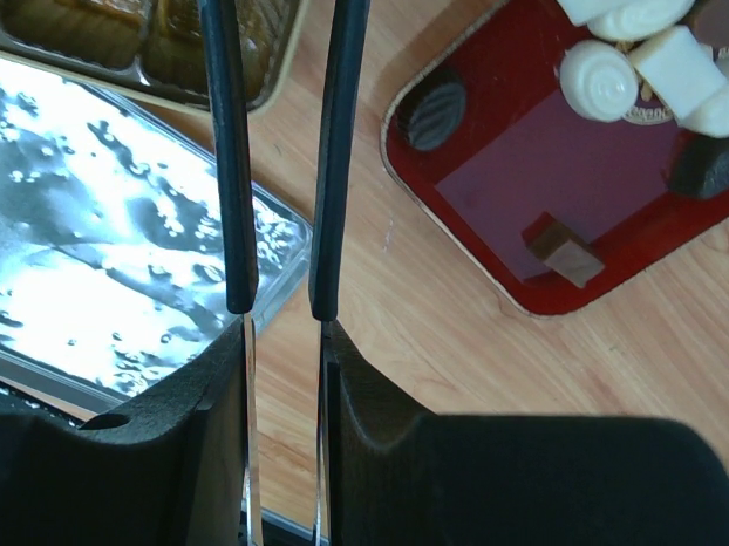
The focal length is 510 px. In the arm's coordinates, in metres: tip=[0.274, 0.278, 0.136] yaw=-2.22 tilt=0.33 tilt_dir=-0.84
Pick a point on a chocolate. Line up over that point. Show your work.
Chocolate: pixel (716, 159)
Where the gripper would land: (281, 181)
Offset right in the image ≈ 0.204 m
Offset up in the image ≈ 0.014 m
Image right, in the arm's axes = (cos(yaw), sin(yaw)) = (cos(-2.22), sin(-2.22)) = (-0.605, -0.797)
Image up, in the arm's axes = (-sin(yaw), cos(yaw)) = (0.797, -0.605)
Move = offset right * image right + offset up * image up = 0.204 * (-0.605, -0.797) + 0.014 * (0.797, -0.605) = (-0.112, -0.171) m
Target = tip + move = (0.274, 0.278) + (-0.112, -0.171) = (0.162, 0.107) m
Distance to move = sqrt((-0.112)^2 + (-0.171)^2) = 0.204 m
Lined up to begin with (within 0.02 m)? 0.204 >= 0.02, so no
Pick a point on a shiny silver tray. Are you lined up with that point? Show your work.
Shiny silver tray: pixel (40, 267)
Where the gripper would land: (281, 181)
Offset right in the image ≈ -0.128 m
Offset up in the image ≈ -0.045 m
Image right, in the arm's axes = (cos(yaw), sin(yaw)) = (cos(-2.22), sin(-2.22)) = (-0.605, -0.797)
Image up, in the arm's axes = (-sin(yaw), cos(yaw)) = (0.797, -0.605)
Move = offset right * image right + offset up * image up = -0.128 * (-0.605, -0.797) + (-0.045) * (0.797, -0.605) = (0.042, 0.129) m
Target = tip + move = (0.274, 0.278) + (0.042, 0.129) = (0.316, 0.407) m
Distance to move = sqrt(0.042^2 + 0.129^2) = 0.136 m
Lined up (within 0.02 m)? 0.136 >= 0.02, so no
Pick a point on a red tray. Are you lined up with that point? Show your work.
Red tray: pixel (530, 159)
Where the gripper would land: (281, 181)
Offset right in the image ≈ 0.123 m
Offset up in the image ≈ 0.010 m
Image right, in the arm's axes = (cos(yaw), sin(yaw)) = (cos(-2.22), sin(-2.22)) = (-0.605, -0.797)
Image up, in the arm's axes = (-sin(yaw), cos(yaw)) = (0.797, -0.605)
Move = offset right * image right + offset up * image up = 0.123 * (-0.605, -0.797) + 0.010 * (0.797, -0.605) = (-0.066, -0.104) m
Target = tip + move = (0.274, 0.278) + (-0.066, -0.104) = (0.208, 0.174) m
Distance to move = sqrt((-0.066)^2 + (-0.104)^2) = 0.123 m
Lined up (within 0.02 m)? 0.123 >= 0.02, so no
